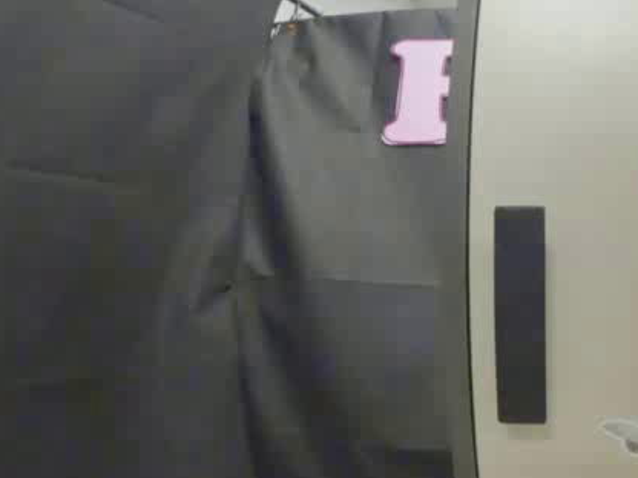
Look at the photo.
Q: What is the depth value of the dark vertical handle at pixel <520, 314>? A rough figure will do. Answer in a sentence.
A: Seen from the camera, the dark vertical handle at pixel <520, 314> lies at a depth of 0.29 meters.
Q: From the dark vertical handle at pixel <520, 314>, how far is the spot at pixel <468, 305>? A rough figure will do. Answer in a sentence.
A: The straight-line distance between the dark vertical handle at pixel <520, 314> and the spot at pixel <468, 305> is 0.04 meters.
Q: distance from camera to the spot at pixel <540, 62>? A rough figure will do. Answer in a sentence.
A: Seen from the camera, the spot at pixel <540, 62> lies at a depth of 0.30 meters.
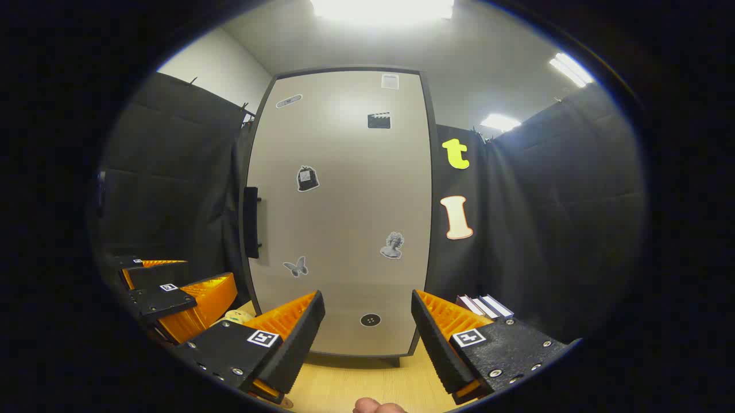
Q: What is the depth value of the spot at pixel <412, 104>? A rough figure will do. Answer in a sentence.
A: Seen from the camera, the spot at pixel <412, 104> lies at a depth of 0.32 meters.
Q: From the spot at pixel <340, 320>, how far is the spot at pixel <468, 105>? A rough figure will do. Answer in a sentence.
A: The straight-line distance between the spot at pixel <340, 320> and the spot at pixel <468, 105> is 2.47 meters.
Q: distance from camera to the spot at pixel <352, 207>? A rough figure will do. Answer in a sentence.
A: Seen from the camera, the spot at pixel <352, 207> lies at a depth of 0.32 meters.
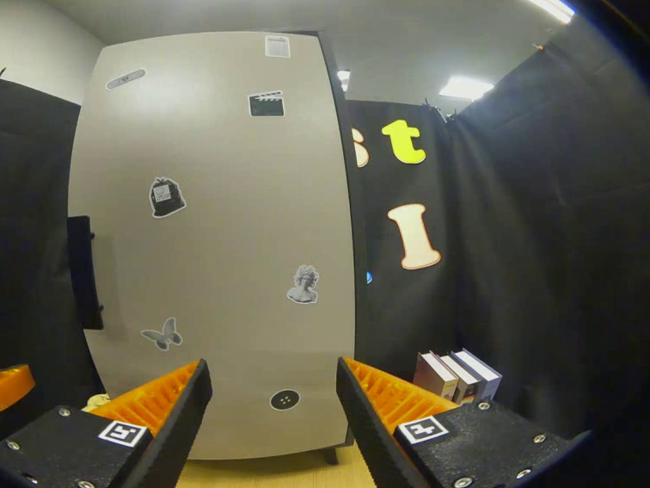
Q: What is the depth value of the books at pixel <466, 379>? A rough figure will do. Answer in a sentence.
A: Seen from the camera, the books at pixel <466, 379> lie at a depth of 0.46 meters.
Q: From the books at pixel <466, 379>, how far is the spot at pixel <407, 236>? A rough figure will do. Answer in a sentence.
A: The straight-line distance between the books at pixel <466, 379> and the spot at pixel <407, 236> is 0.81 meters.
Q: distance from camera to the spot at pixel <389, 355>? A rough figure will do. Answer in a sentence.
A: Seen from the camera, the spot at pixel <389, 355> lies at a depth of 1.09 meters.
